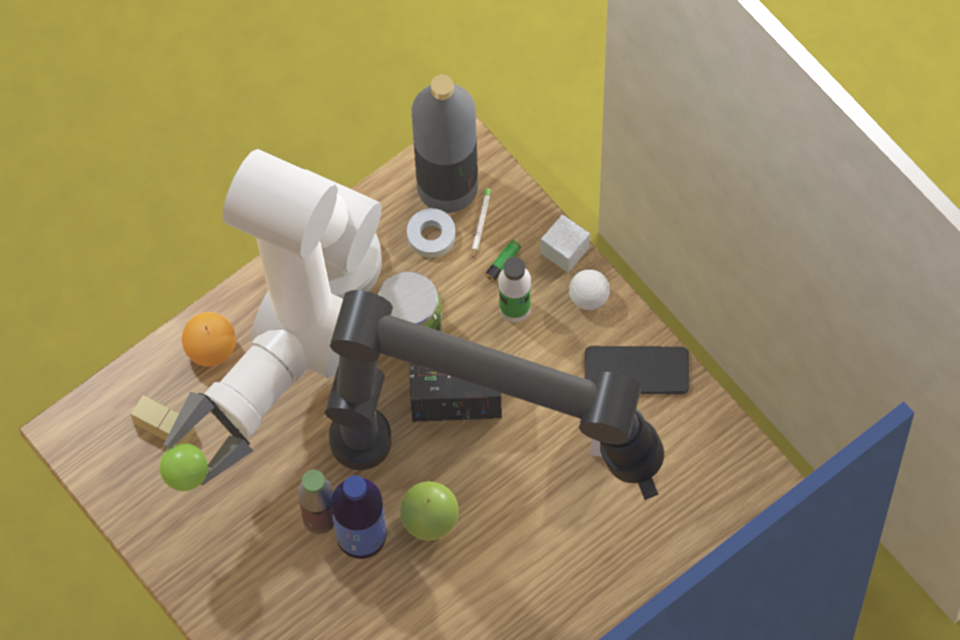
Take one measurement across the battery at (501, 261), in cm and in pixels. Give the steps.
Actual span ≈ 6.8 cm
Endpoints: (488, 278), (517, 242)
Span in the image = √((517 − 488)² + (278 − 242)²) = 46 px
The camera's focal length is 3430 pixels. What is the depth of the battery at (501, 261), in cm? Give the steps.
Depth = focal length × actual span / span in the image = 3430 × 6.8 / 46 = 507.0 cm
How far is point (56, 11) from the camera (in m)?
5.957
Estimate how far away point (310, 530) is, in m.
4.687
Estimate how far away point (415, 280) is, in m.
4.725
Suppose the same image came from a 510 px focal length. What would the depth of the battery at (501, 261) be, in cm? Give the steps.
Depth = focal length × actual span / span in the image = 510 × 6.8 / 46 = 75.4 cm
